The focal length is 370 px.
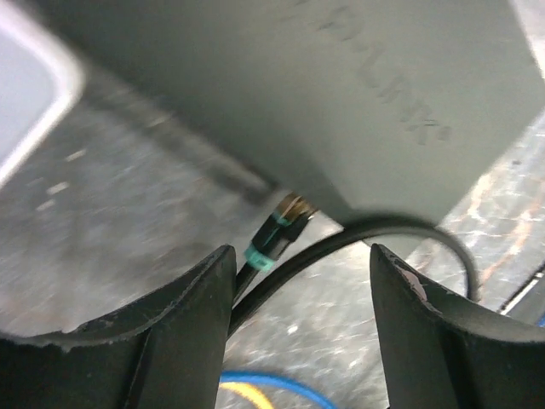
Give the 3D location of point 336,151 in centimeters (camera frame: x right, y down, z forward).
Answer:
(2.3, -1.9, 13.1)

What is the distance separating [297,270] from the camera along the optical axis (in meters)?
0.158

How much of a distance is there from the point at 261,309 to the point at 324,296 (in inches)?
1.40

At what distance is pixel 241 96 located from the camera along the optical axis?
11.5 centimetres

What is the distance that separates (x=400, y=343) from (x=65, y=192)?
11.9 centimetres

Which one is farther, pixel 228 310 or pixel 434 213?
pixel 434 213

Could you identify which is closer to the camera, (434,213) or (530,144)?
(434,213)

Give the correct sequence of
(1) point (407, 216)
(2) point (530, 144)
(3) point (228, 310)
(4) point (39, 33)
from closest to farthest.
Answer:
(4) point (39, 33) < (3) point (228, 310) < (1) point (407, 216) < (2) point (530, 144)

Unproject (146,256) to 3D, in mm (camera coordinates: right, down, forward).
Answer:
(-51, 21, 154)

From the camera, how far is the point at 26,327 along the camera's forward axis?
15.3 cm

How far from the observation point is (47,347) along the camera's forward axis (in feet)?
0.144

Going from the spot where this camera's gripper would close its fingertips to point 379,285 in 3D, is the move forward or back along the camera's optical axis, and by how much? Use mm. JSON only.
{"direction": "back", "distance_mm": 26}

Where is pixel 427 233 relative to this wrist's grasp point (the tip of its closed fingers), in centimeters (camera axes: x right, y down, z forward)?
(5.9, -0.6, 1.4)

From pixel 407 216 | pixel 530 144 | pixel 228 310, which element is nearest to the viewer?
pixel 228 310

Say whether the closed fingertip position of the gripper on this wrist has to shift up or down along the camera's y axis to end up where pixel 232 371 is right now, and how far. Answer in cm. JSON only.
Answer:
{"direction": "down", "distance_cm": 7.2}

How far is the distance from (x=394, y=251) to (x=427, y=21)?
0.313ft

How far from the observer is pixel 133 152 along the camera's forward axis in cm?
13.3

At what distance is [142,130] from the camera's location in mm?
131

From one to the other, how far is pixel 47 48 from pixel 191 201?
69mm

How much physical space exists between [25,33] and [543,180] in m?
0.255

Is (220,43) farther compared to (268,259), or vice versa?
(268,259)

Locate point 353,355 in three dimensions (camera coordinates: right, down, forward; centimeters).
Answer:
(5.3, 9.8, 23.3)

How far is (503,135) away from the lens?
6.06 inches

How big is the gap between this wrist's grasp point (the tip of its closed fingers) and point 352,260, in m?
0.054

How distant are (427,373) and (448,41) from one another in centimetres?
11.0

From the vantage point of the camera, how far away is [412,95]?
0.128 m

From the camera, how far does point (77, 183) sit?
5.23 inches
